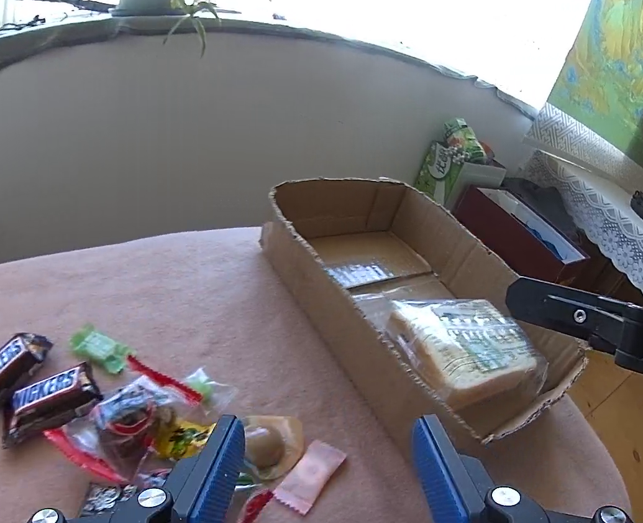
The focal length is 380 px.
- Judging from the image, how far is the wrapped bread packet at (467,347) from the round brown sweet at (268,440), in metres? Tell me briefly.
- About 0.148 m, straight-line.
- Need the farther of the cardboard box at (318,291) and the pink sachet at (312,474) from the camera. Answer in a sentence.
- The cardboard box is the more distant one.
- Please give distance of the green candy at (100,350) from the pink sachet at (312,474). In metres, please. Tell me briefly.
- approx 0.160 m
